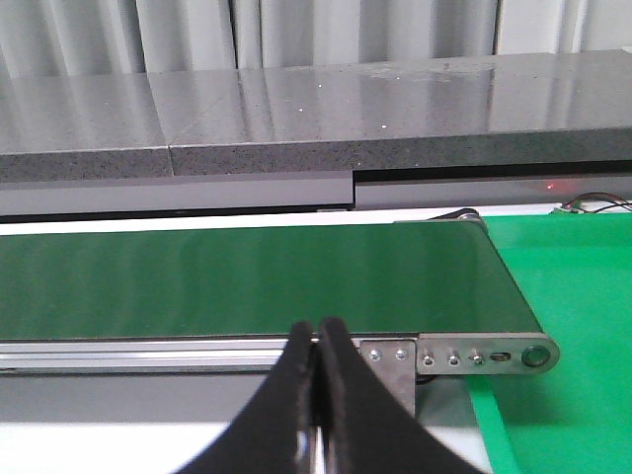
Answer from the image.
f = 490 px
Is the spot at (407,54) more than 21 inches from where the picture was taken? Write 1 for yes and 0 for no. 1
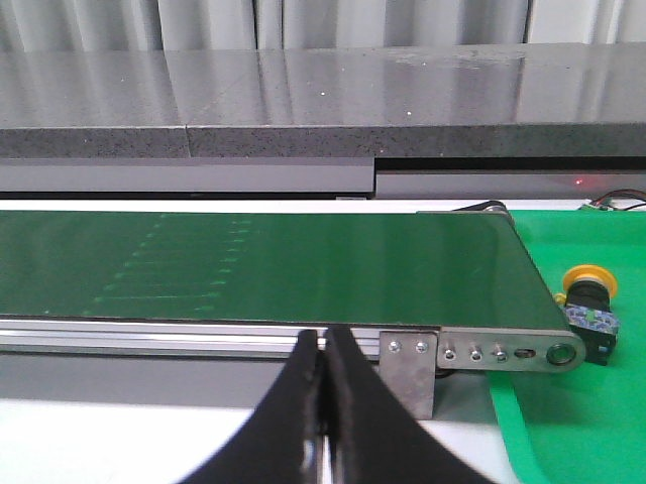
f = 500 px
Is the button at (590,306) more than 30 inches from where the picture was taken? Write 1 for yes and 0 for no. 0
